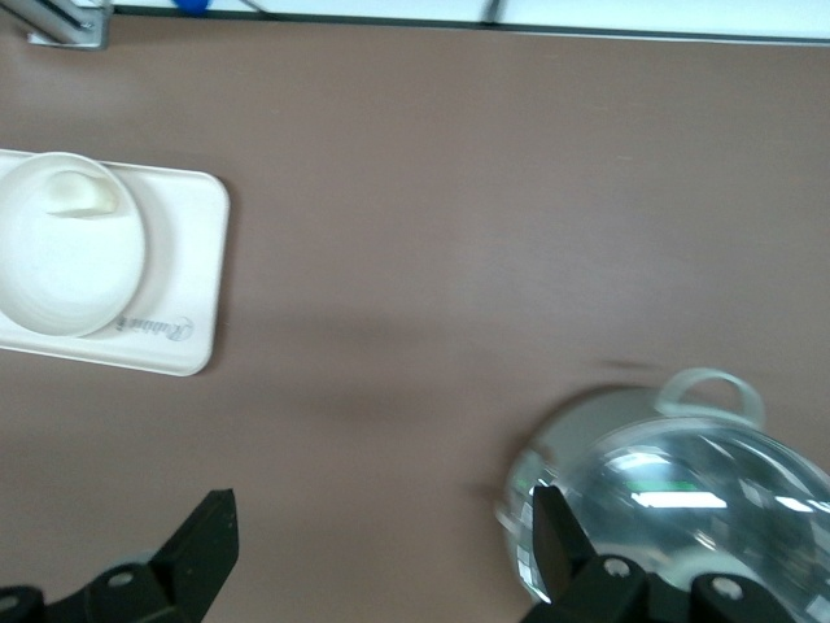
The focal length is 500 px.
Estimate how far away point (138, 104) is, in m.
0.548
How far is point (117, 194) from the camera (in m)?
0.550
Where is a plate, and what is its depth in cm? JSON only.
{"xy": [70, 269], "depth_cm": 55.8}
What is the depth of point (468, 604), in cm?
53.0
